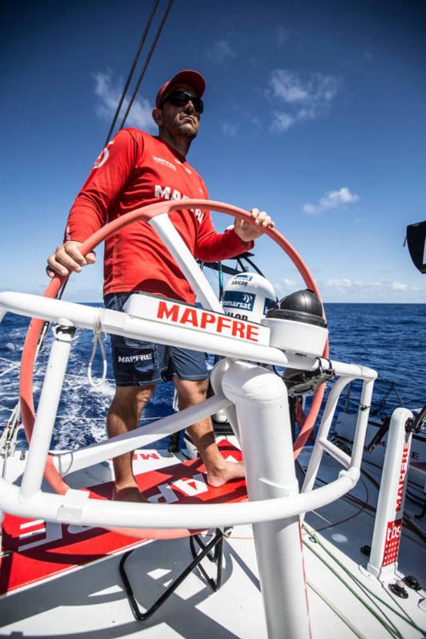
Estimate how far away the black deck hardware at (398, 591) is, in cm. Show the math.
Edges: (389, 583), (407, 597)
Actual size ≈ 10.7 cm
Size in pixels = √((407 - 389)² + (597 - 583)²) = 23 px
Focal length ≈ 310 px
Distance = focal length × actual size / size in pixels = 310 × 10.7 / 23 = 144.2 cm
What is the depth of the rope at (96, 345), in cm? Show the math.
Edges: (98, 315), (98, 388)
Actual size ≈ 15.2 cm
Size in pixels = 388 - 315 = 73 px
Distance = focal length × actual size / size in pixels = 310 × 15.2 / 73 = 64.5 cm
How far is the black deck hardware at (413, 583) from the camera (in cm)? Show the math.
Edges: (404, 577), (421, 588)
Actual size ≈ 10.3 cm
Size in pixels = √((421 - 404)² + (588 - 577)²) = 20 px
Distance = focal length × actual size / size in pixels = 310 × 10.3 / 20 = 159.7 cm
